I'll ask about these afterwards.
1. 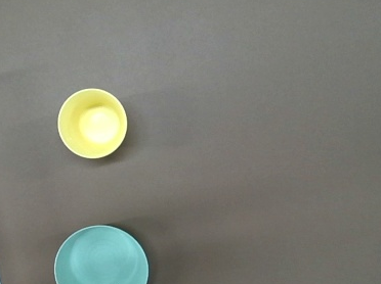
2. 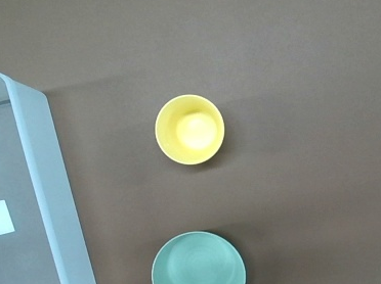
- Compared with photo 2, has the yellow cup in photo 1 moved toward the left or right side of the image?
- Left
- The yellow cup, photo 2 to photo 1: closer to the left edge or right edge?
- Left edge
